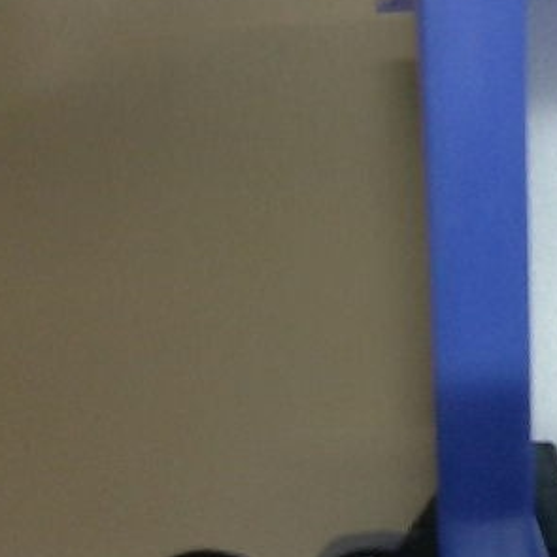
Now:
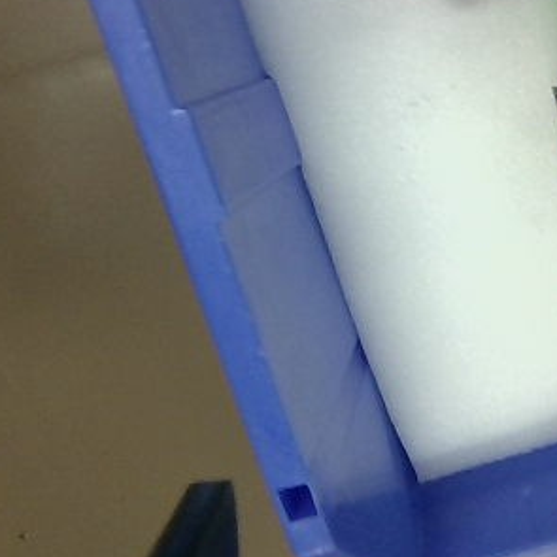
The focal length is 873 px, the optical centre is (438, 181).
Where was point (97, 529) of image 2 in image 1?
out of view
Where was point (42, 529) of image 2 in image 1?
out of view
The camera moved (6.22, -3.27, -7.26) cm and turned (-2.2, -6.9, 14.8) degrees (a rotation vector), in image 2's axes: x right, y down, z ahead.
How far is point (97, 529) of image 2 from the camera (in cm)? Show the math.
Match in image 1: out of view, so can't triangulate
Depth ≈ 38.5 cm
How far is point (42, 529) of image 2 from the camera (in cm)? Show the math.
Match in image 1: out of view, so can't triangulate
Depth ≈ 38.6 cm
